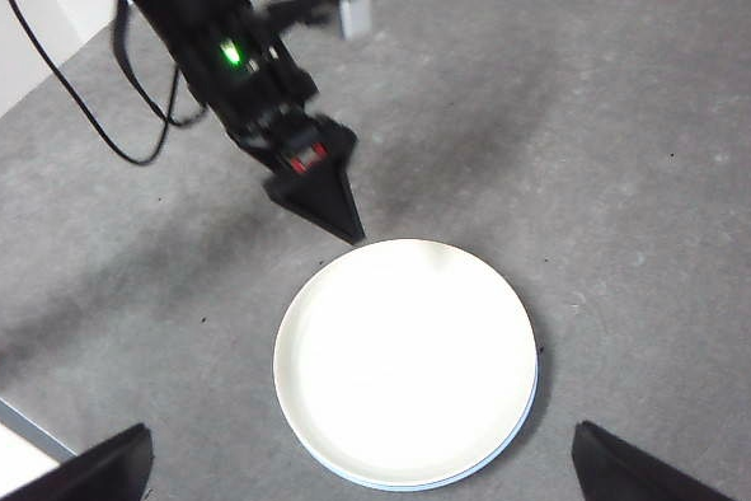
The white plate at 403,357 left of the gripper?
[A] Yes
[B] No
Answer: B
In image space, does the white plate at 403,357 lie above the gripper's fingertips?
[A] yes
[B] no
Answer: A
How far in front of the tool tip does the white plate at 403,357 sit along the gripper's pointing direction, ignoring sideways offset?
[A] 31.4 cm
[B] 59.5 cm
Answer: A
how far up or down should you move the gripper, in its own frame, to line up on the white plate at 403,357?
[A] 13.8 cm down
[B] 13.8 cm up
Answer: A
